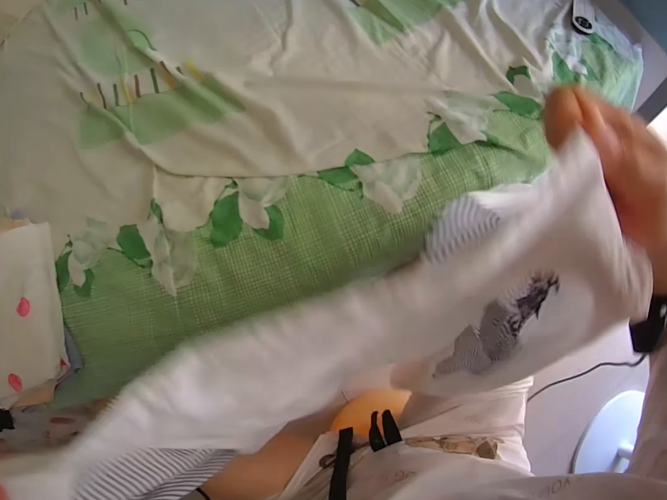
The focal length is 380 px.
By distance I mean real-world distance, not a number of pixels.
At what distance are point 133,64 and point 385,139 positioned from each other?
462mm

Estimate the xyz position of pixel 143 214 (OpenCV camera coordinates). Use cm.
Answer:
(-26.5, -4.6, 47.8)

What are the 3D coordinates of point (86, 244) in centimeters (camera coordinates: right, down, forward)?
(-36.1, 0.0, 47.0)

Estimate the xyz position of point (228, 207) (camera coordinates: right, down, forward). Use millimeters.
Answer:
(-133, -53, 463)

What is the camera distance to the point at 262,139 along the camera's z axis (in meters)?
0.48

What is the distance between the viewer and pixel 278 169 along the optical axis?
471 mm

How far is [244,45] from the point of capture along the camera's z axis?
20.58 inches

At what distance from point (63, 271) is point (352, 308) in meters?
0.54

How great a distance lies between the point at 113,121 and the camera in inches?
20.14

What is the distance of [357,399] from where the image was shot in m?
0.81

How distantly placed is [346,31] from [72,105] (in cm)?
50.6

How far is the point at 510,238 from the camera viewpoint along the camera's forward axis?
10.4 centimetres

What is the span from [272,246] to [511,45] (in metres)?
0.47

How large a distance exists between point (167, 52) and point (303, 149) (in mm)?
328

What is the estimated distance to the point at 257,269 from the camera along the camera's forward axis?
0.45 metres

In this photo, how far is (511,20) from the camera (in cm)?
48.3

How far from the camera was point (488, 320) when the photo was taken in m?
0.33
